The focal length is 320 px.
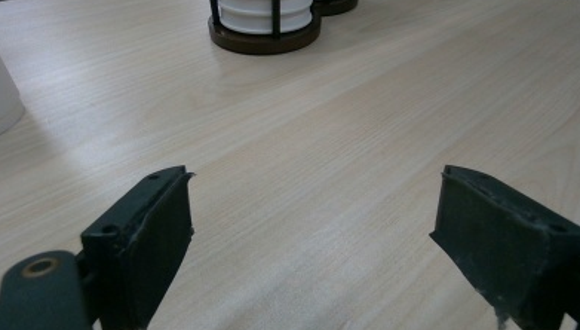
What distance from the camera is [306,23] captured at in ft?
0.932

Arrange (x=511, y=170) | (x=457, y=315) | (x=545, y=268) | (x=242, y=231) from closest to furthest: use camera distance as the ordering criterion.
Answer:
(x=545, y=268) → (x=457, y=315) → (x=242, y=231) → (x=511, y=170)

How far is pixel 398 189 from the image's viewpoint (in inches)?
6.65

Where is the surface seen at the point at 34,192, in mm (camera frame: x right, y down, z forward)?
(-134, 14, 167)

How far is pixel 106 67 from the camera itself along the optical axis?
26.1 centimetres

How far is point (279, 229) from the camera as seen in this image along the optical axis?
0.495 feet

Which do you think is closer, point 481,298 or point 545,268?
point 545,268

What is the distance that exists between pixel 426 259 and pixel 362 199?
0.040m

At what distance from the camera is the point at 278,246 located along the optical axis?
0.145 metres

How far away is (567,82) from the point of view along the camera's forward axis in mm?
245

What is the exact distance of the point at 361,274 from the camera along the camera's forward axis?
136 mm

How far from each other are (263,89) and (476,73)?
17.0 centimetres

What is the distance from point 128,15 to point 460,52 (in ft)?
1.111

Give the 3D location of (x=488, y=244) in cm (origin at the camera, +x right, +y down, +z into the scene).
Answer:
(4.6, 1.9, 7.5)

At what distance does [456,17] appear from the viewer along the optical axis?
0.335 meters

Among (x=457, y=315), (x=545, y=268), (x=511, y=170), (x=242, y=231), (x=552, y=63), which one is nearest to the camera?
(x=545, y=268)

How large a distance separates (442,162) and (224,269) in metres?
0.132

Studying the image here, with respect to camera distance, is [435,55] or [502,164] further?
[435,55]

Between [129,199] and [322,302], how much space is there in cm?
8.6

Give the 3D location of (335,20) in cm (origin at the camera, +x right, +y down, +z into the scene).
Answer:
(4.8, -15.1, 33.2)

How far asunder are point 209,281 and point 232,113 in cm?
11.7

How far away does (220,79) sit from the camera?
24.7 centimetres
